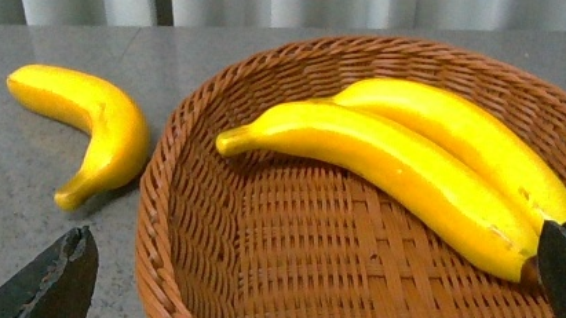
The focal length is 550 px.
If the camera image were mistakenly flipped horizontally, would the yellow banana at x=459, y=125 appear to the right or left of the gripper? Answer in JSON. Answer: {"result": "left"}
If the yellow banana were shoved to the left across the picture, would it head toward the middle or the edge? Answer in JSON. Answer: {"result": "the middle"}
